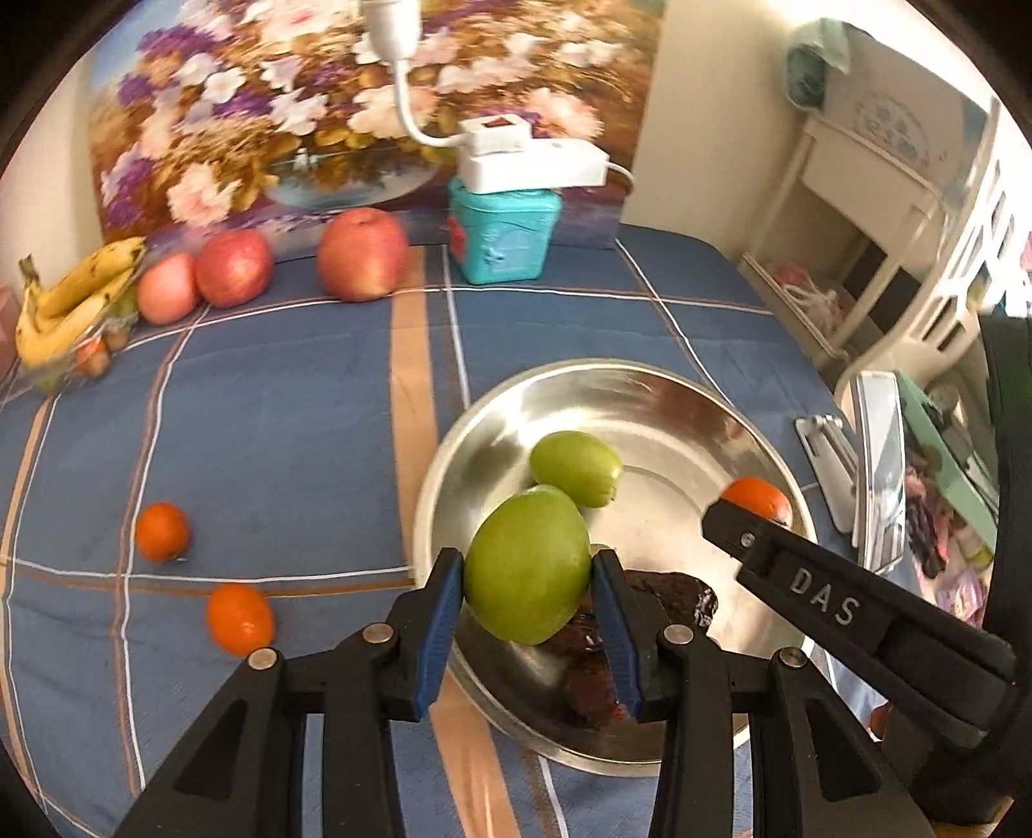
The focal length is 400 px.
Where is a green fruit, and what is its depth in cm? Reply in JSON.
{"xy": [528, 559], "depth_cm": 10.2}
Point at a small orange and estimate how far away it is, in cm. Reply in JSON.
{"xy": [242, 624], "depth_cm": 13.3}
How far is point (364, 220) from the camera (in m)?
0.251
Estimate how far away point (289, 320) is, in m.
0.265
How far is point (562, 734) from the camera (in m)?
0.136
